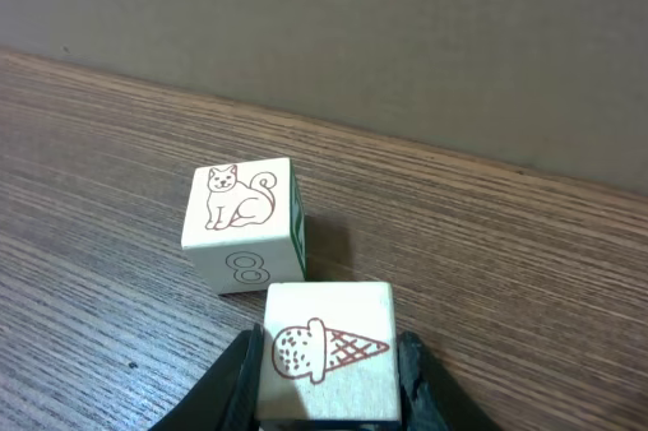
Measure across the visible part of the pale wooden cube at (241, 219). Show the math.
True span: about 3.8 cm
Endpoints: (235, 164), (249, 290)
Span in the image = sqrt((249 - 235)^2 + (290 - 164)^2) = 127 px
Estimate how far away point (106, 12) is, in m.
0.196
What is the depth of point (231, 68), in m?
0.186
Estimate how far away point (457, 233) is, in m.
0.139
